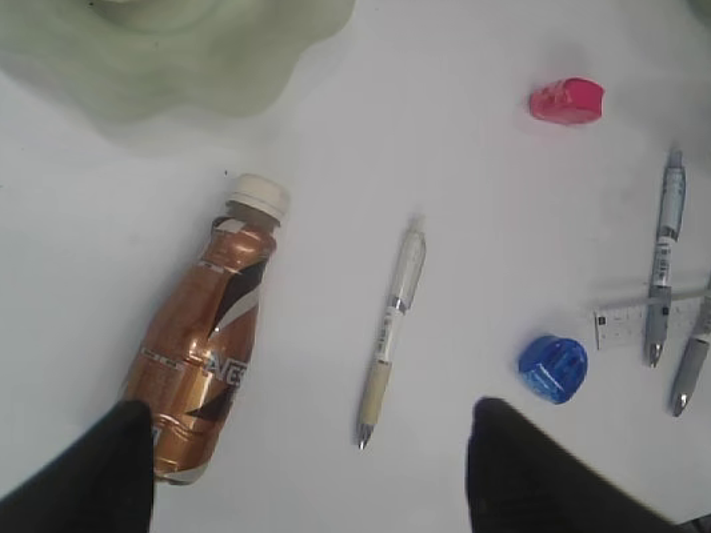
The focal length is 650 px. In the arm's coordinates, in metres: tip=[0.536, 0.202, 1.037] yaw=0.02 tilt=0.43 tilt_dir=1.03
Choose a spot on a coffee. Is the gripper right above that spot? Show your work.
Coffee: pixel (207, 356)
Going straight down, the gripper lands at: (203, 334)
Error right in the image ≈ 0.002 m
Error up in the image ≈ -0.011 m
Image right, in the arm's axes = (cos(yaw), sin(yaw)) = (cos(0.02), sin(0.02)) = (1.000, 0.020)
Image up, in the arm's axes = (-sin(yaw), cos(yaw)) = (-0.020, 1.000)
Move = error right × image right + error up × image up = 0.002 × (1.000, 0.020) + (-0.011) × (-0.020, 1.000) = (0.002, -0.011) m
New position = tip + move = (0.536, 0.202) + (0.002, -0.011) = (0.538, 0.191) m
Distance to move = √(0.002² + (-0.011)²) = 0.011 m
Lined up (within 0.02 m)? 0.011 < 0.02, so yes
